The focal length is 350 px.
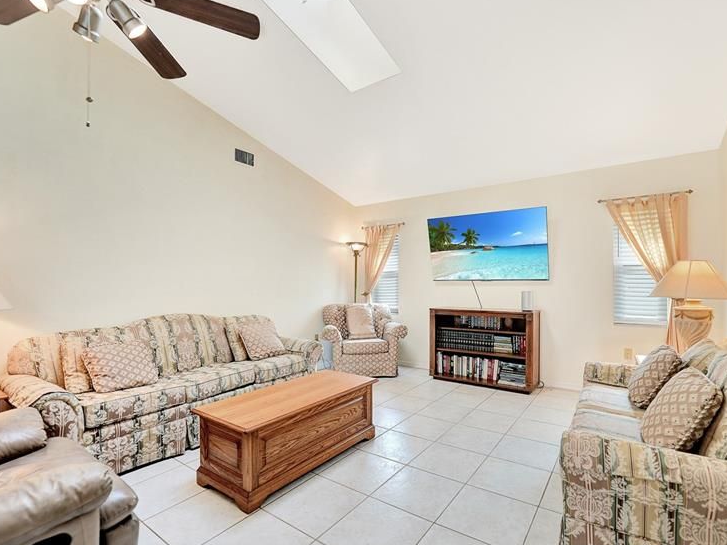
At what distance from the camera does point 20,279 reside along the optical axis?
2751mm

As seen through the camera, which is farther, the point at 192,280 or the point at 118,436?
the point at 192,280

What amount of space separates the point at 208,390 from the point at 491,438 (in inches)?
90.1

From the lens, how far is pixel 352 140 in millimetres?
4046

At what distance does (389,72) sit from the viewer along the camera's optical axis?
9.91 ft

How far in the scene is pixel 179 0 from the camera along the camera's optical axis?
181 centimetres

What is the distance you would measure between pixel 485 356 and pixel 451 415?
126 cm

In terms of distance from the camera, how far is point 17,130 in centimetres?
278

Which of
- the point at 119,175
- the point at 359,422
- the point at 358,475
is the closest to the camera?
the point at 358,475

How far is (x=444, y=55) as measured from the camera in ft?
8.86

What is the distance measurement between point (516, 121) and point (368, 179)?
2.10m

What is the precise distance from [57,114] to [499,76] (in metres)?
3.52

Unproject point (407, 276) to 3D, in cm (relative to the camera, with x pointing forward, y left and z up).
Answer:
(510, -69, -8)

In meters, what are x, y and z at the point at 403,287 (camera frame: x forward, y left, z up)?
(5.14, -0.64, -0.24)

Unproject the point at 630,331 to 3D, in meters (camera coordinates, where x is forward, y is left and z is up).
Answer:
(3.38, -2.80, -0.62)

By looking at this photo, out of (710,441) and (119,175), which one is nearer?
(710,441)

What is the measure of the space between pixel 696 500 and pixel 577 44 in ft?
8.97

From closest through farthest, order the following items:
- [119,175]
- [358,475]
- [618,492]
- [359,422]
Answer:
[618,492], [358,475], [359,422], [119,175]

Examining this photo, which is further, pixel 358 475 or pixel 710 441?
pixel 358 475

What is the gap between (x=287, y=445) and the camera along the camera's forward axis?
2.09m

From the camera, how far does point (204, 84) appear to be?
360 centimetres

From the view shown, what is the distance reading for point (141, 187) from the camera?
3.40m

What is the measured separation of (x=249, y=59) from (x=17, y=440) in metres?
3.03
